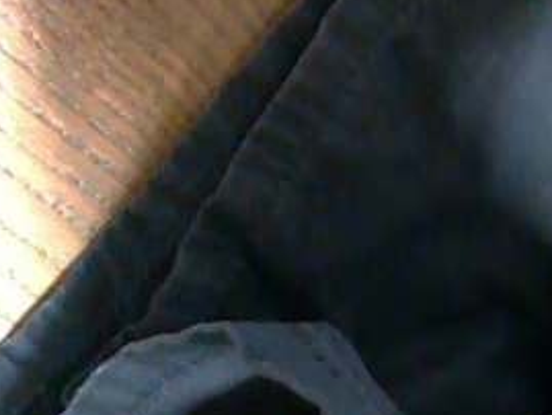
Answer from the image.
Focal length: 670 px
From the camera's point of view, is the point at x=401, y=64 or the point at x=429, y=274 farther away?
The point at x=429, y=274
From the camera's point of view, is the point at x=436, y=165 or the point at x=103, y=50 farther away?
The point at x=436, y=165
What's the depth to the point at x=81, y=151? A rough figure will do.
0.13 m
